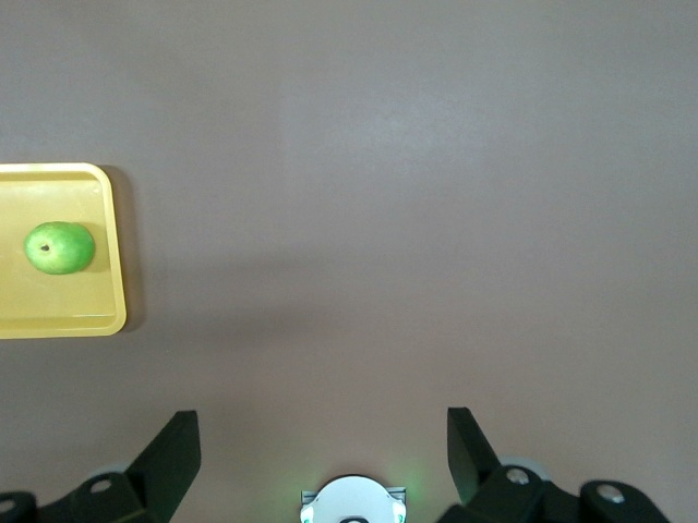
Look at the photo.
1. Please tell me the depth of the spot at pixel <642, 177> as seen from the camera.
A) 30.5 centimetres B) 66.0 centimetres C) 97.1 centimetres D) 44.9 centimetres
B
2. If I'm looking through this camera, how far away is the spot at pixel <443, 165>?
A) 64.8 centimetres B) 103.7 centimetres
A
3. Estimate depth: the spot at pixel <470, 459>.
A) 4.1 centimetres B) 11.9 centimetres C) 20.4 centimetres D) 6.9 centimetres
B
